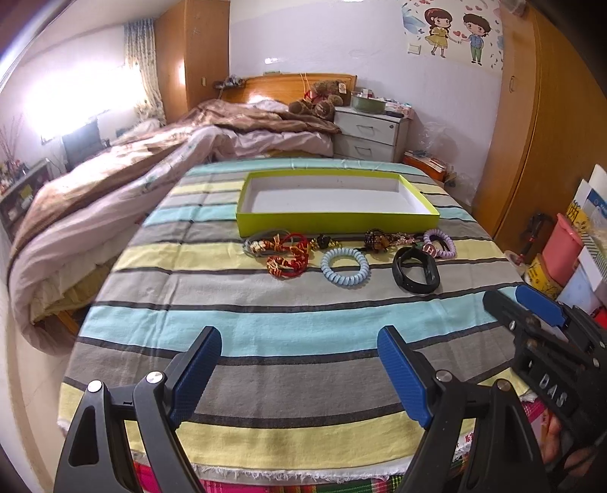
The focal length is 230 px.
At what distance from the camera does the surface at (407, 300) appear? No need to be exact. Answer in a sentence.
In camera coordinates, the surface at (407, 300) has a depth of 0.22m.
i need the depth for the surface at (427, 305)
No need to be exact. Answer in a sentence.
The photo places the surface at (427, 305) at a depth of 0.21m.
Roughly how much farther back than the surface at (481, 258) is the surface at (400, 197)? No need to be exact. Answer in a sentence.
The front-to-back separation from the surface at (481, 258) back to the surface at (400, 197) is 0.12m.
What's the range from the camera to the surface at (318, 368)? No need to be exact. Tell me briefly.
The depth of the surface at (318, 368) is 0.17m.
Tell me the distance from the viewpoint to the surface at (421, 348). No need to be exact. Answer in a sentence.
In this image, the depth of the surface at (421, 348) is roughly 0.17m.
Give me the depth of the surface at (209, 186). No need to be exact. Answer in a sentence.
From the viewpoint of this photo, the surface at (209, 186) is 0.41m away.
